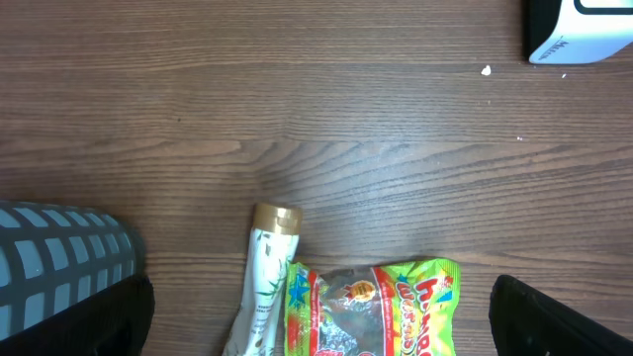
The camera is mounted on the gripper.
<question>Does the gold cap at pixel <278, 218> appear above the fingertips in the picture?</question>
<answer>Yes</answer>
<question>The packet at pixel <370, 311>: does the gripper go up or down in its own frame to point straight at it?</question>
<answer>Down</answer>
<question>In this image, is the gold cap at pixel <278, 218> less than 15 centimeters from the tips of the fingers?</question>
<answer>No</answer>
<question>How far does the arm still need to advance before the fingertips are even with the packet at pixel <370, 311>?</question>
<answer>14.8 centimeters</answer>
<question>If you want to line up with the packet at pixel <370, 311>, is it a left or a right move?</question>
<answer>Right</answer>
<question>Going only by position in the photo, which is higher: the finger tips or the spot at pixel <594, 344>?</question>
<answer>The finger tips</answer>
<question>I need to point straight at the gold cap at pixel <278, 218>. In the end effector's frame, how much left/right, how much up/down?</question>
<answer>Left by 3.7 centimeters and down by 9.4 centimeters</answer>
